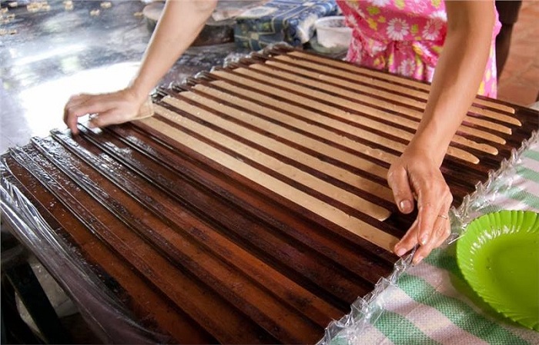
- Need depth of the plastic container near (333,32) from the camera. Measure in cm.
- Around 212.3cm.
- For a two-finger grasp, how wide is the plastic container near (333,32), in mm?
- Maybe 130mm.
